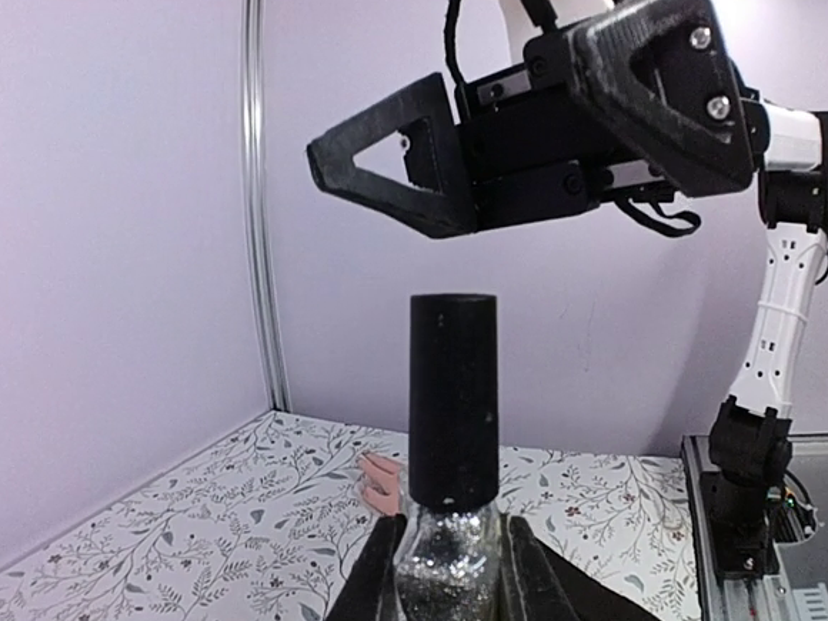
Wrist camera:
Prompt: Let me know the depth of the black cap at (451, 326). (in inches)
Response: about 2.9 in

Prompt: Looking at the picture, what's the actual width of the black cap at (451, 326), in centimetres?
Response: about 1.4 cm

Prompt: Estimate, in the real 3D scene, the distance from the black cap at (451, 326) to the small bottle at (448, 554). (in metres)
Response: about 0.038 m

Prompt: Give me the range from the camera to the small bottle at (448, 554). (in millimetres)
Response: about 71 mm

